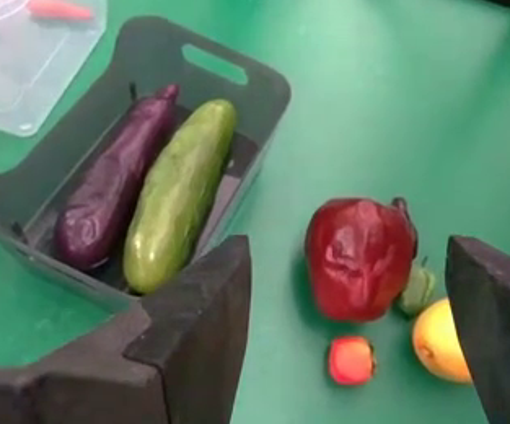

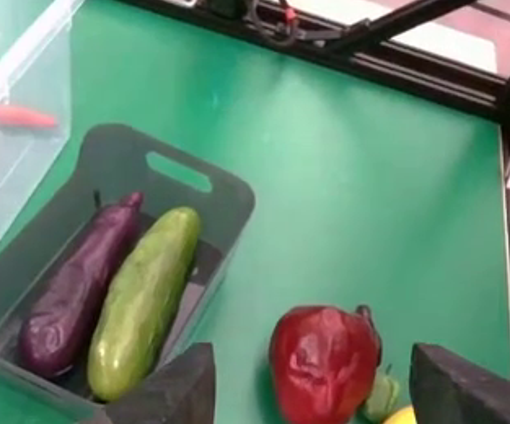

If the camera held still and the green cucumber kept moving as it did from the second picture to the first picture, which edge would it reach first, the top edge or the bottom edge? the top edge
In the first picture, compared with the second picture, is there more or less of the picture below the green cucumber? more
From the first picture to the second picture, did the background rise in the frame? no
